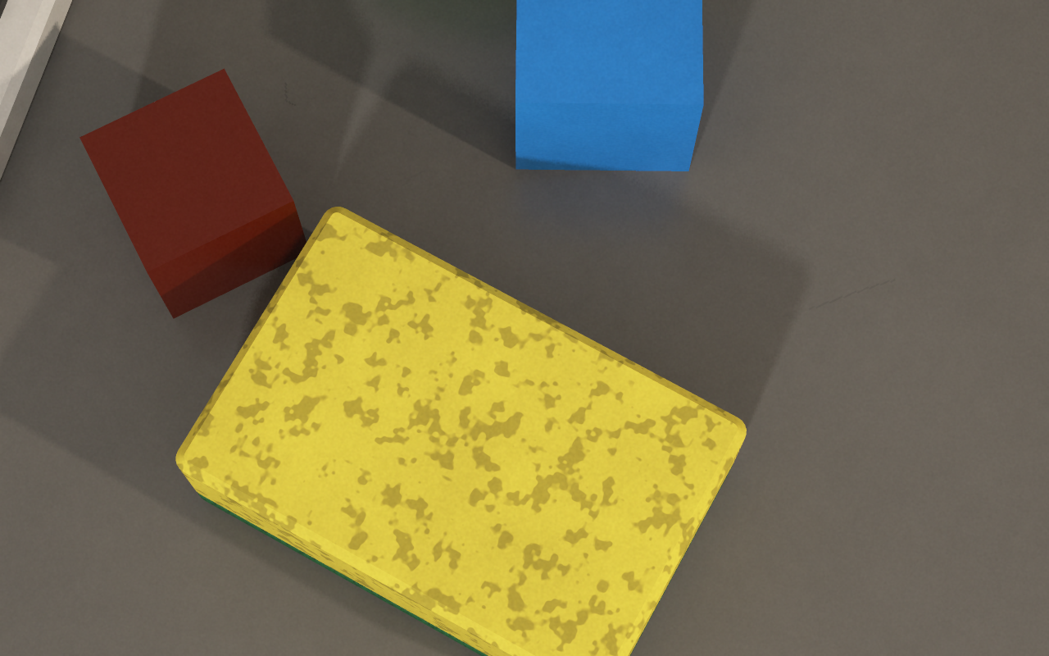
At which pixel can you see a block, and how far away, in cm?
(608, 84), 43.0 cm

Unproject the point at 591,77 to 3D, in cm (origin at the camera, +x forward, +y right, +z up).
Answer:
(43.0, 1.4, 5.3)

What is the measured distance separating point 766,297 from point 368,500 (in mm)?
106

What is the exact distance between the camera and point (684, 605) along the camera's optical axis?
43.8cm

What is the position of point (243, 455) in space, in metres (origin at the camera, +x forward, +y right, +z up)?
(0.414, -0.057, -0.026)

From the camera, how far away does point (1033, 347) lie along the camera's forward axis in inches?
17.90

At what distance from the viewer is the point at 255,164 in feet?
1.412

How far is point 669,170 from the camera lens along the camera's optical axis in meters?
0.466

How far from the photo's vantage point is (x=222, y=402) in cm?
41.7

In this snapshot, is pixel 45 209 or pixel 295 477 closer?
pixel 295 477

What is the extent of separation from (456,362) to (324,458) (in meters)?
0.033

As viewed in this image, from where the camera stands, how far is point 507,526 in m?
0.410

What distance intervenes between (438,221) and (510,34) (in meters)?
0.049

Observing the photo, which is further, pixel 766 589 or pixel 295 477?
pixel 766 589

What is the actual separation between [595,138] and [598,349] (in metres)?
0.053

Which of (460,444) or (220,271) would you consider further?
(220,271)

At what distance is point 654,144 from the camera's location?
451mm

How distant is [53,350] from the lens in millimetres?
454
